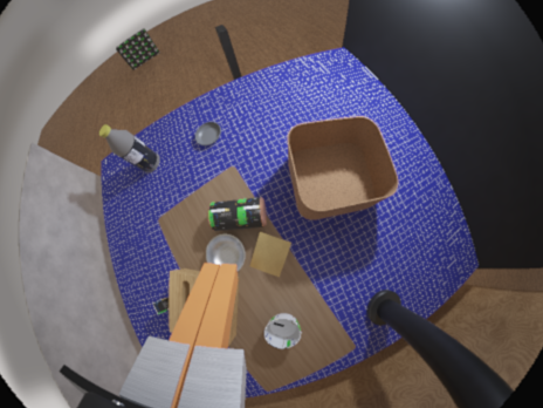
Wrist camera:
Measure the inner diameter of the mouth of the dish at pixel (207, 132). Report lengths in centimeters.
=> 8
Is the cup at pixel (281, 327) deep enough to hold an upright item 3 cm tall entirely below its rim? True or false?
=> true
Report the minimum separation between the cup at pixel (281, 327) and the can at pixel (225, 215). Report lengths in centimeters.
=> 20
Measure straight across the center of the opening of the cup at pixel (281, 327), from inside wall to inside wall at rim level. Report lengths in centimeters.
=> 7
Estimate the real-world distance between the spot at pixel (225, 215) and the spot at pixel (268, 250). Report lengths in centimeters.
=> 12
